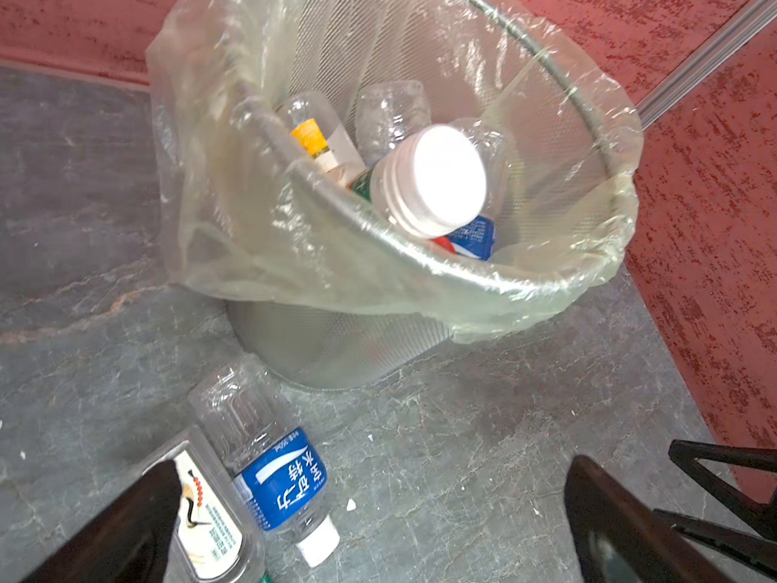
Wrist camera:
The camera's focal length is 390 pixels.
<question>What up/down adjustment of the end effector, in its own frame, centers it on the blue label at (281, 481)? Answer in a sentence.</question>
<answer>The up/down offset of the blue label at (281, 481) from the tool axis, in the tool frame, is 0.19 m down.</answer>
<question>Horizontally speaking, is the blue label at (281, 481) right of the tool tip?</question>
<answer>no</answer>
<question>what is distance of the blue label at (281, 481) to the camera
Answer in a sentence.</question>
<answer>From where the picture was taken, the blue label at (281, 481) is about 0.30 m away.</answer>
